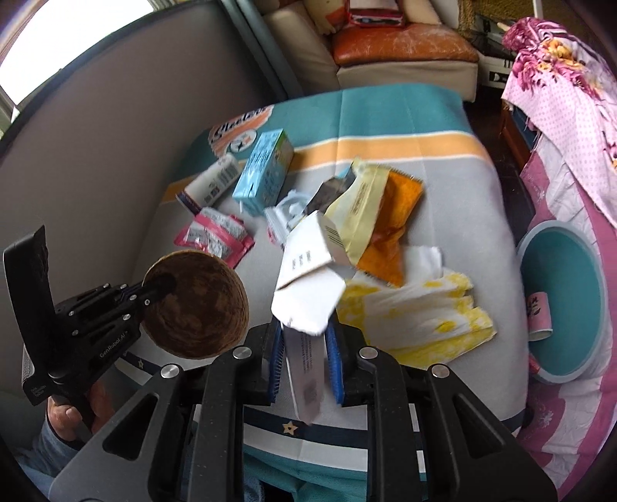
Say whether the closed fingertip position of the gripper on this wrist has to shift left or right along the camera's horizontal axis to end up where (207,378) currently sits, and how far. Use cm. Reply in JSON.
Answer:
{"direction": "left", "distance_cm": 3.2}

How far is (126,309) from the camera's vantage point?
13.9 centimetres

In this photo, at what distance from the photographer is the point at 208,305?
211 millimetres

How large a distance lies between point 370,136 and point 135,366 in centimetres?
51.9

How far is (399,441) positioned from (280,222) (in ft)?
0.704

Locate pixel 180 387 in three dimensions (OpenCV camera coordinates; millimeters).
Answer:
(-40, 44, 59)

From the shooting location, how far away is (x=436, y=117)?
284mm

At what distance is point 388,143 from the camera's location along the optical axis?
0.293m

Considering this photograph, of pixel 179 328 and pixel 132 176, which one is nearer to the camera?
pixel 179 328

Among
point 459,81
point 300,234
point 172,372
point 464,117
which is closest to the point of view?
point 172,372

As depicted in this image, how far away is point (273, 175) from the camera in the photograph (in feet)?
0.985

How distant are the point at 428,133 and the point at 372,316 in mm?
274

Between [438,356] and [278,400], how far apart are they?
15.6 cm

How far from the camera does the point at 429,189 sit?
0.243m

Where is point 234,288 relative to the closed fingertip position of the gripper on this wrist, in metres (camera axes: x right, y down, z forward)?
(-0.063, -0.002, 0.071)

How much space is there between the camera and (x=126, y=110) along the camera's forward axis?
36.0 cm

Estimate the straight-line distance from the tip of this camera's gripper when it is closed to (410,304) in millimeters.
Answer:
85

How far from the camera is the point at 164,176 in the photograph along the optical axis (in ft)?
1.626

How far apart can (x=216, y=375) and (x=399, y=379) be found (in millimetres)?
58

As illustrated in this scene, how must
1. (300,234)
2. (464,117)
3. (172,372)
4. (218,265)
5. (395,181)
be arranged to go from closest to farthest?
(172,372)
(300,234)
(218,265)
(395,181)
(464,117)

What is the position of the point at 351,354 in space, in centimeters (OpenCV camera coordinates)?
(1.7, 3.9, 8.0)

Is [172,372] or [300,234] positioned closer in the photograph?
[172,372]

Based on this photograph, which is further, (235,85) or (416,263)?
(235,85)

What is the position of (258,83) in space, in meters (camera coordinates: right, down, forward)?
(-0.207, -0.739, 0.859)

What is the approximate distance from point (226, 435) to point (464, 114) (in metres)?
0.482

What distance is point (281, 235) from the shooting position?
229mm

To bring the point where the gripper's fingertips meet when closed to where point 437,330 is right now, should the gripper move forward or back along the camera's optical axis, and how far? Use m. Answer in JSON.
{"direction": "forward", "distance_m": 0.025}
